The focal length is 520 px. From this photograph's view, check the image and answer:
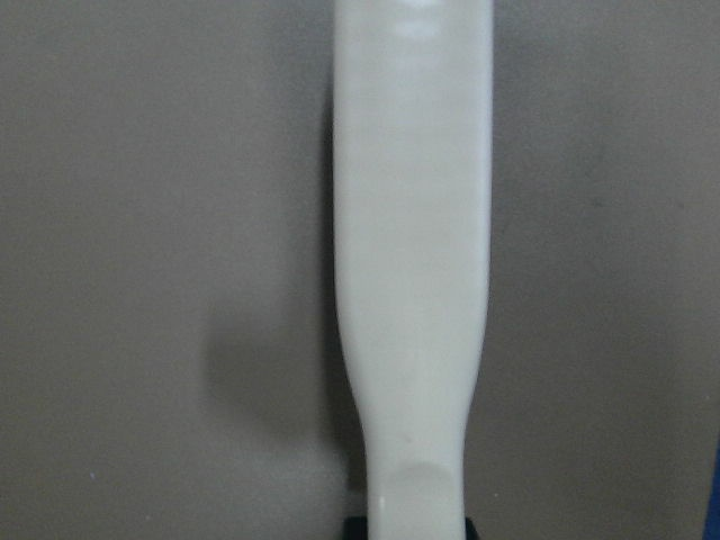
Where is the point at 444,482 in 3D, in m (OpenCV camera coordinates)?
(0.021, 0.054, 0.131)

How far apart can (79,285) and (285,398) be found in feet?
0.283

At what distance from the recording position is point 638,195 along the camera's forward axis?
18.9 cm

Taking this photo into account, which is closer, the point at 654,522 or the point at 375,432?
the point at 375,432

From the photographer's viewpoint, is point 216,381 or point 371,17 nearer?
point 371,17

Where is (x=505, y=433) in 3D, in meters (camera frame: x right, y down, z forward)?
(0.052, 0.060, 0.189)

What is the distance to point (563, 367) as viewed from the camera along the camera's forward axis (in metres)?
0.189

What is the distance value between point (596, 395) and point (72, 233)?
200mm

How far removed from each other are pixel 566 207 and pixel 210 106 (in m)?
0.135

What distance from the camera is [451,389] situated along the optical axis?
5.20 inches

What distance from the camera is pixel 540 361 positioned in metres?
0.189

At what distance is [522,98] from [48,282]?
0.186 meters

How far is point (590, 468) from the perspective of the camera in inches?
7.45

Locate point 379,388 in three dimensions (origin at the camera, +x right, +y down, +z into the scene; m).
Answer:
(0.005, 0.030, 0.132)

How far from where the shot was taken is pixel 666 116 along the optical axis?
0.189 metres

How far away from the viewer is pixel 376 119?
131mm

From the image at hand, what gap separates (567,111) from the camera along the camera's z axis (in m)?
0.189

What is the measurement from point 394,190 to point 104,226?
11.8 cm

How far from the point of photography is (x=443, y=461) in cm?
13.1

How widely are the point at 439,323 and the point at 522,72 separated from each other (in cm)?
10.9

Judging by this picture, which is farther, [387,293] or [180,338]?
[180,338]
